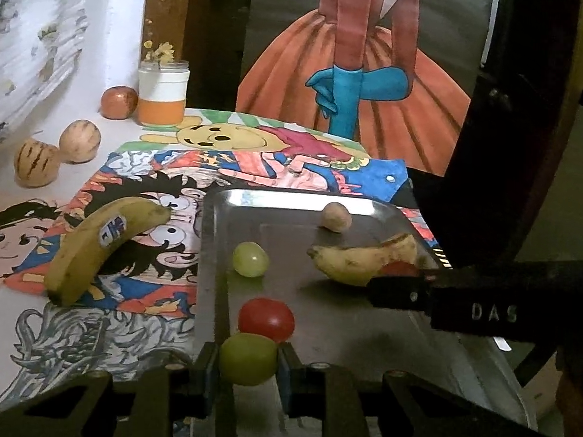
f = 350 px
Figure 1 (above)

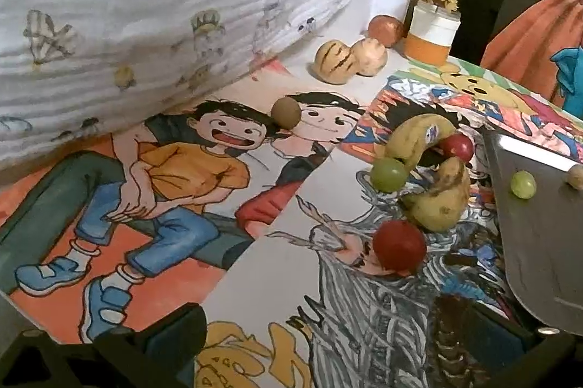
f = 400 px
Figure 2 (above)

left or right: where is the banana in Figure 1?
Left
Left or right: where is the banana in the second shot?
Right
